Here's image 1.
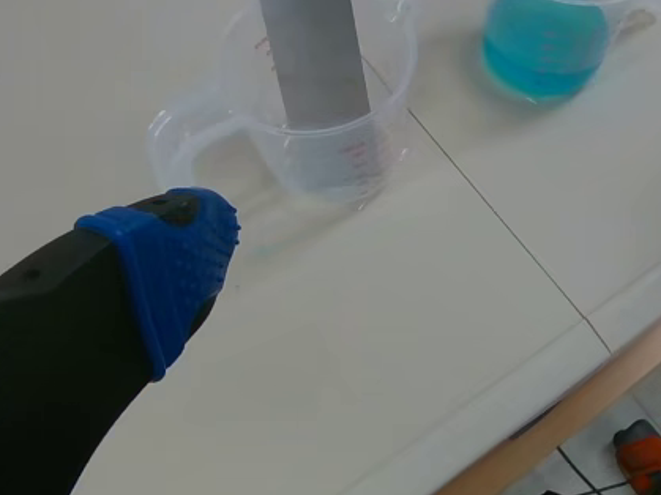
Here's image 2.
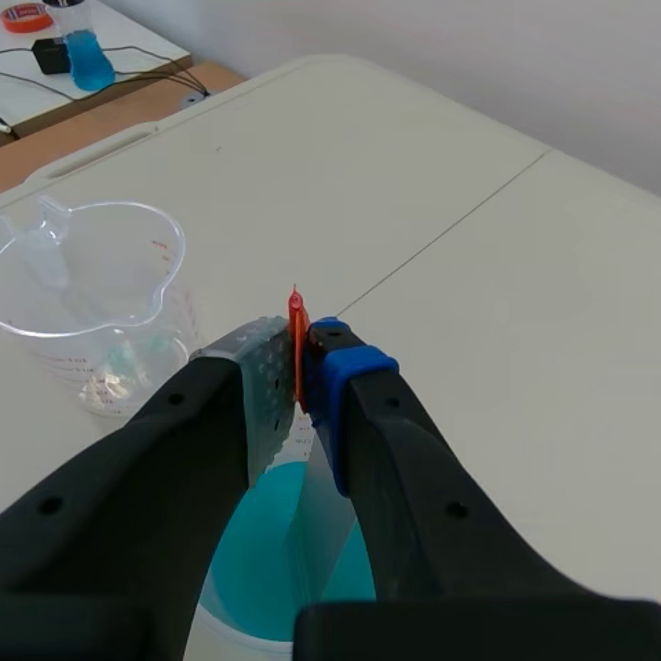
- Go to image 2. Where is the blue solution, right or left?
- Left
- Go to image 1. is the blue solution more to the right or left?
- Right
